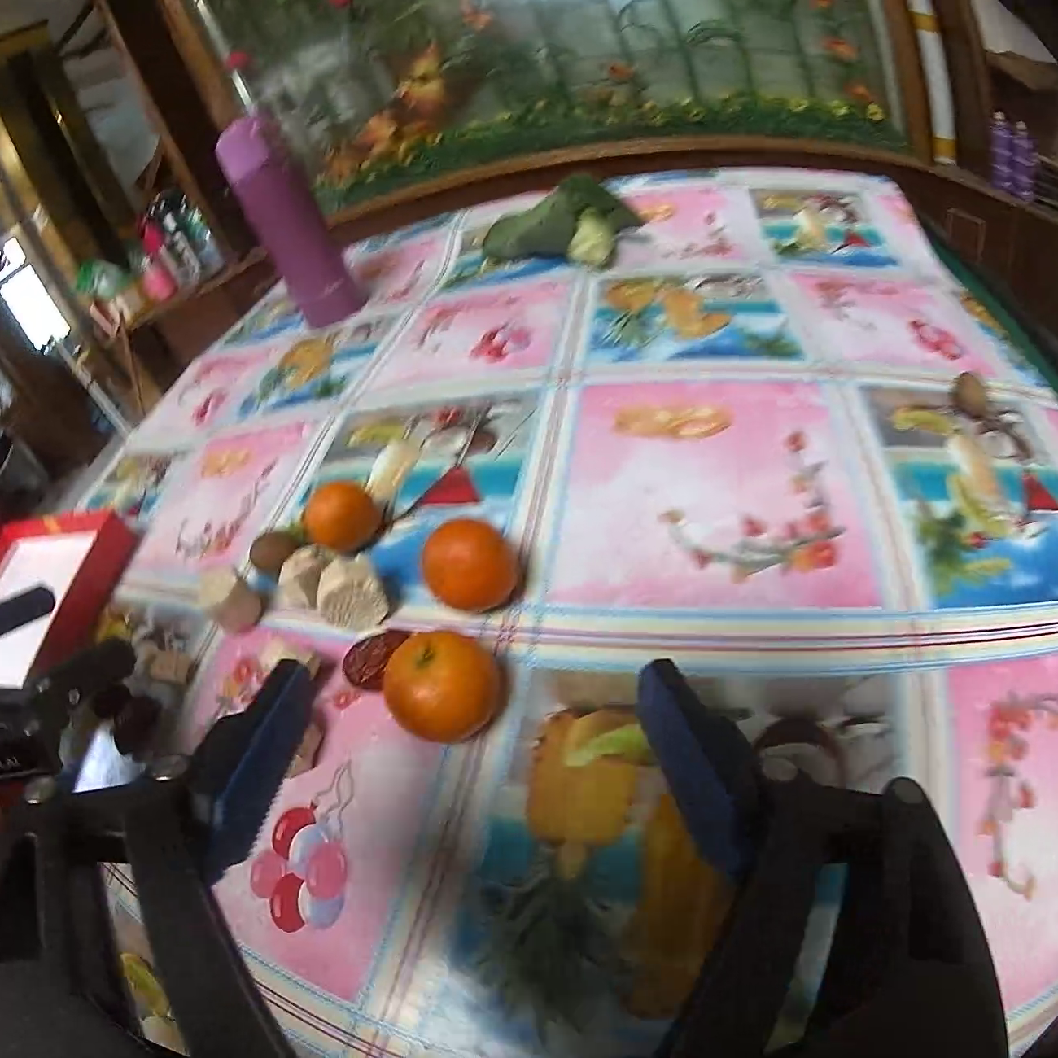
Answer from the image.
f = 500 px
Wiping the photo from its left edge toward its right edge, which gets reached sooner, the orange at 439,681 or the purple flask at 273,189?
the purple flask
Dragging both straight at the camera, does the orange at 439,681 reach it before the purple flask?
yes
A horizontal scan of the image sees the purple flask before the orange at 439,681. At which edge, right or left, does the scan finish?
right
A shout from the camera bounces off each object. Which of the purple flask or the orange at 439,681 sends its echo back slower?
the purple flask
